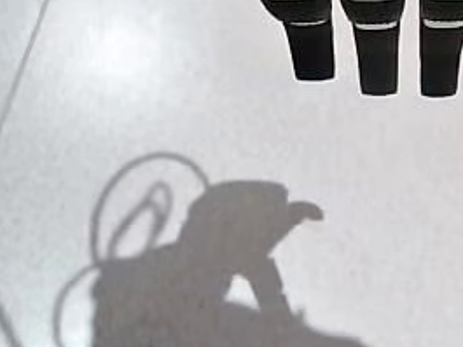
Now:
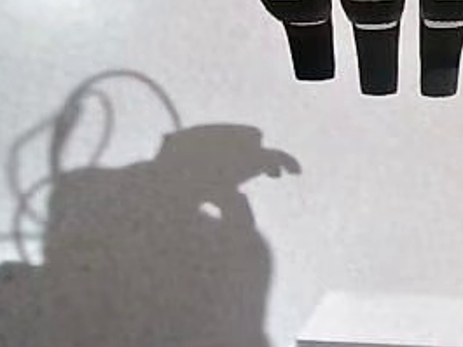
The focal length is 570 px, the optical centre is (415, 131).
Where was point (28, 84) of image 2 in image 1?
[109, 159]
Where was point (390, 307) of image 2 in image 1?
out of view
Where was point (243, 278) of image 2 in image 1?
out of view
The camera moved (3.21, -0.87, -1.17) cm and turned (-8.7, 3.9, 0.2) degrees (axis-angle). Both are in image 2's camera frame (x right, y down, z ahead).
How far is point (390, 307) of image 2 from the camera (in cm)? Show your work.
Same point in image 1: out of view, so can't triangulate
Depth ≈ 62.2 cm
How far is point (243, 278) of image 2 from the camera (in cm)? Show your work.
Same point in image 1: out of view, so can't triangulate
Depth ≈ 56.4 cm
